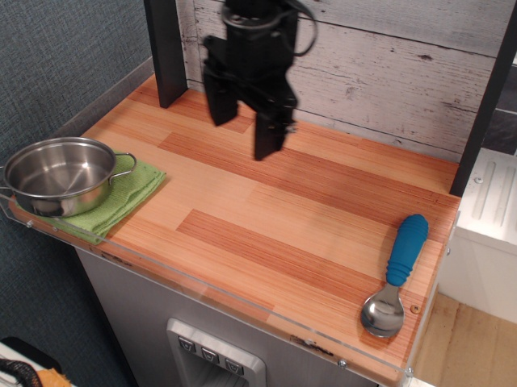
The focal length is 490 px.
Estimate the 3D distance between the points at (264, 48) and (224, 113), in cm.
9.3
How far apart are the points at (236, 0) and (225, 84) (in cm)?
8.4
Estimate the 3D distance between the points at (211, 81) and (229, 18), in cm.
7.1
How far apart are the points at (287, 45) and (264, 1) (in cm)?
5.1
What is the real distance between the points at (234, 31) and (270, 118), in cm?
6.5
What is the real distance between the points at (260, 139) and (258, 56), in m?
0.062
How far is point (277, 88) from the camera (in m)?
0.348
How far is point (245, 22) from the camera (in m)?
0.319
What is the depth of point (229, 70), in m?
0.360
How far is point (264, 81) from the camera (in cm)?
35.2
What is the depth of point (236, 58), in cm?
34.7
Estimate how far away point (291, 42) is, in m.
0.353
